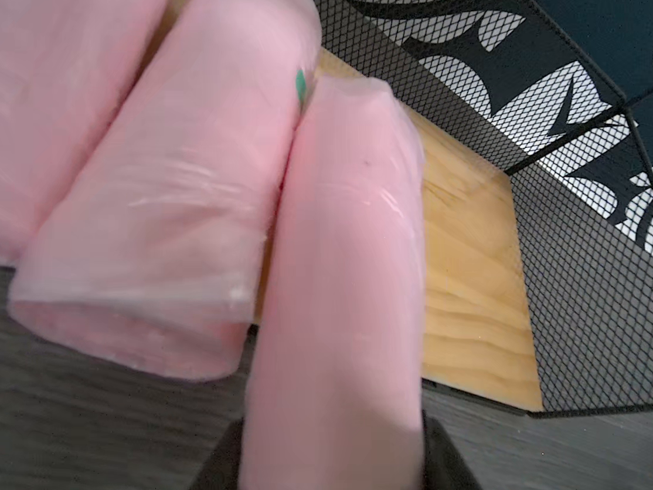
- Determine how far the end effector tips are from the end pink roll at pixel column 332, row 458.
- 2.7 cm
